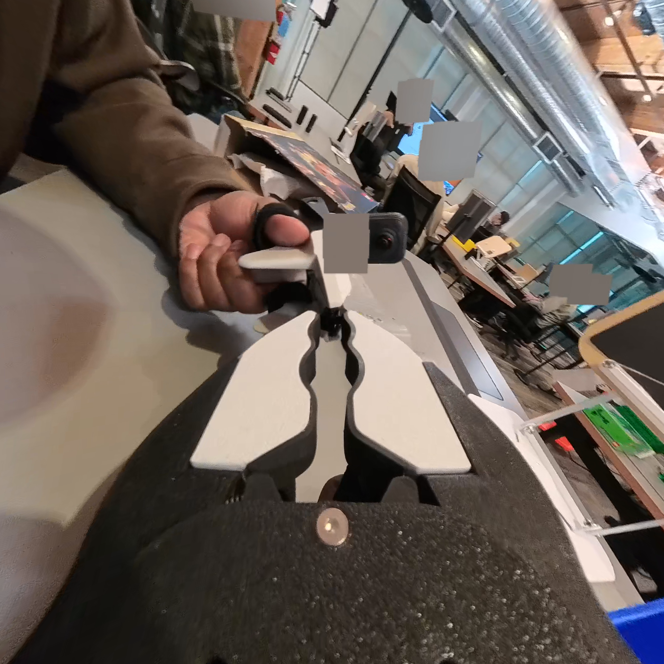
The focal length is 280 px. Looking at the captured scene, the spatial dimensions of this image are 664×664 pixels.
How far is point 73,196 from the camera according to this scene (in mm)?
259

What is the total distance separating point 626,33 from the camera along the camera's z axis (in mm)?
3046

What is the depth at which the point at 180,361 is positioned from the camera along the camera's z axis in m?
0.212

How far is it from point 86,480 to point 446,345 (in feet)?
1.729

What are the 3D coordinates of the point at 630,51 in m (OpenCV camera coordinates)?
(3.241, -3.042, 3.024)

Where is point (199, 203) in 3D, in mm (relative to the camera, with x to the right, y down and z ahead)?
(-121, -117, 254)

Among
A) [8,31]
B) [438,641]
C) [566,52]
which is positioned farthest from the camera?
[566,52]

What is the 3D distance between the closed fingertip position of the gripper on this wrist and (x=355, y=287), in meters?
0.329

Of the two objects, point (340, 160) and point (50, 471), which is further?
point (340, 160)

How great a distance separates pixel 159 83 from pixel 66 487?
0.399m

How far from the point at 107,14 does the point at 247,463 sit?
396mm

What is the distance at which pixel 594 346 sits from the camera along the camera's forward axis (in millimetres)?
422

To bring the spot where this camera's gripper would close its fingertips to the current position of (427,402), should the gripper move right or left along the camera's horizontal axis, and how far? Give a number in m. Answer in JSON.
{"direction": "right", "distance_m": 0.028}

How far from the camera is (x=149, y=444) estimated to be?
67mm

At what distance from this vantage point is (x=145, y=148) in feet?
0.872

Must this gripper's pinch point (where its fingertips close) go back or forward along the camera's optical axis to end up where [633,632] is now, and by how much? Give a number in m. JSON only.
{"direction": "forward", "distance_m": 0.073}

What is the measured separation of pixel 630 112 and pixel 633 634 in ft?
21.209

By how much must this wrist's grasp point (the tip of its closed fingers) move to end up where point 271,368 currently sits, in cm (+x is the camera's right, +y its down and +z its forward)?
(-1.9, 2.0, -5.3)

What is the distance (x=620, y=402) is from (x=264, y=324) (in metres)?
4.212

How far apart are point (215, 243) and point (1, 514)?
0.181 meters

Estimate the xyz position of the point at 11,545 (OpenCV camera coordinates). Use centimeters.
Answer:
(-13.4, 8.9, 11.6)

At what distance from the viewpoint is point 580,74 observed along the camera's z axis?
11.682 feet

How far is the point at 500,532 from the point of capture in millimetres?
53

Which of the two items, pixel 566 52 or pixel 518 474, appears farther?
pixel 566 52

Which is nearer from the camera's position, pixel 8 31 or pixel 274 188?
pixel 8 31

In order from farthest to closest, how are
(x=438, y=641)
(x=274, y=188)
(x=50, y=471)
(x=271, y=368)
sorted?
(x=274, y=188) > (x=50, y=471) > (x=271, y=368) > (x=438, y=641)

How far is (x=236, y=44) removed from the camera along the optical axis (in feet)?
6.951
